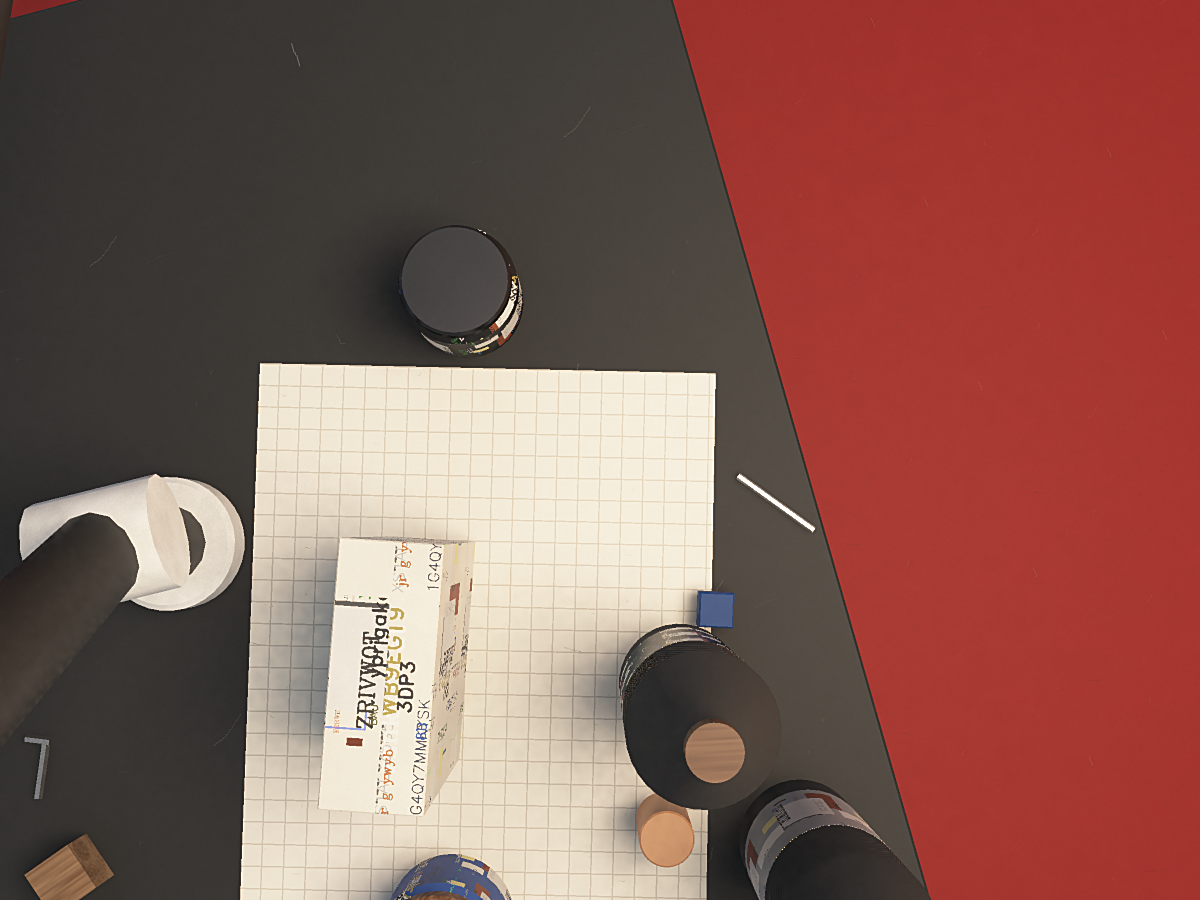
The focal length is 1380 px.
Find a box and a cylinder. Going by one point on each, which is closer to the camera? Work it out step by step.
Box: at (395, 673), depth ≈ 80.1 cm
Cylinder: at (664, 831), depth ≈ 93.1 cm
Depths: 80.1 < 93.1
Answer: box
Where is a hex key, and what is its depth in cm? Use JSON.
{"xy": [42, 761], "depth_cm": 99.7}
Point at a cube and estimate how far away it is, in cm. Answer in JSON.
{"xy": [70, 872], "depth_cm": 96.2}
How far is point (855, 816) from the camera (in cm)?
89.8
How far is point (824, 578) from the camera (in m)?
1.010
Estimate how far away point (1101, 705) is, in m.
1.942
